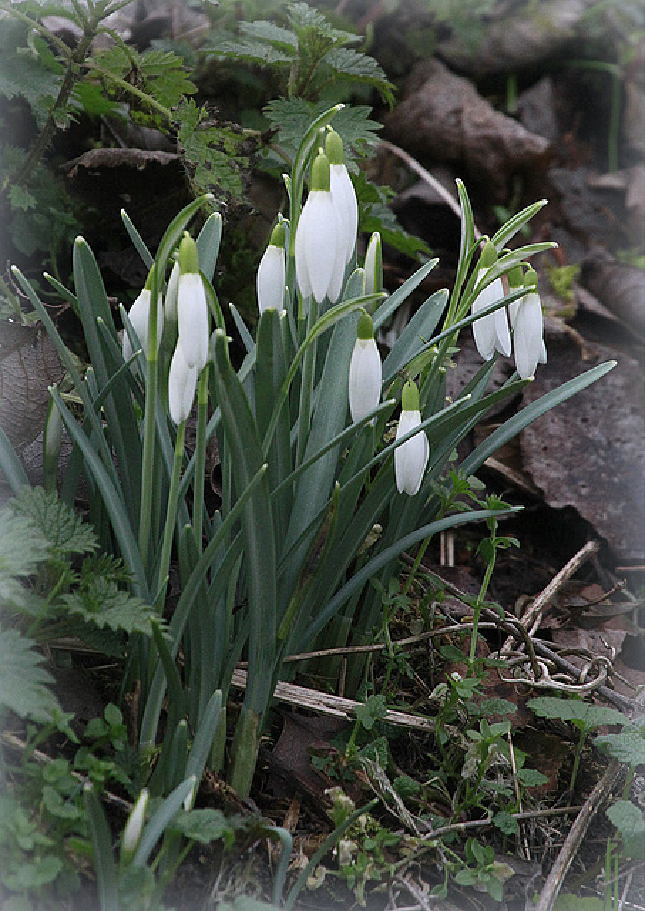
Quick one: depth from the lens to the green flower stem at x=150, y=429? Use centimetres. 24.7 centimeters
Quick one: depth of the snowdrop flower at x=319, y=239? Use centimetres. 24.4 centimeters
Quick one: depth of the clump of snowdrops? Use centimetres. 26.8 centimeters
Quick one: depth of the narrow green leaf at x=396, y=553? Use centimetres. 28.0 centimeters
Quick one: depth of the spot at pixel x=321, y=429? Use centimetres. 27.7 centimeters
